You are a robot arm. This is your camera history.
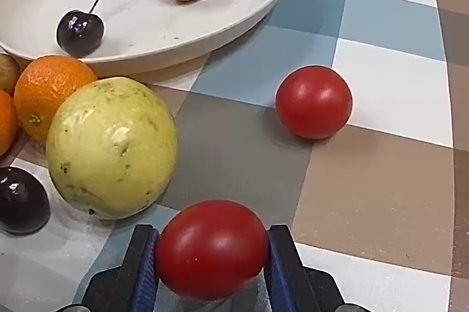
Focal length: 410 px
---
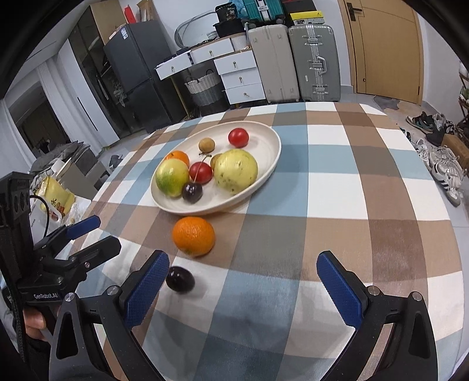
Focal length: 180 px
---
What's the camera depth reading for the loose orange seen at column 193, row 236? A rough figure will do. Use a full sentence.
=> The depth at the loose orange seen at column 193, row 236 is 18 cm.
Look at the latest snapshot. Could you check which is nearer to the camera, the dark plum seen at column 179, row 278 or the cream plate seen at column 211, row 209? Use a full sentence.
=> Between the dark plum seen at column 179, row 278 and the cream plate seen at column 211, row 209, the one closer to the camera is the dark plum.
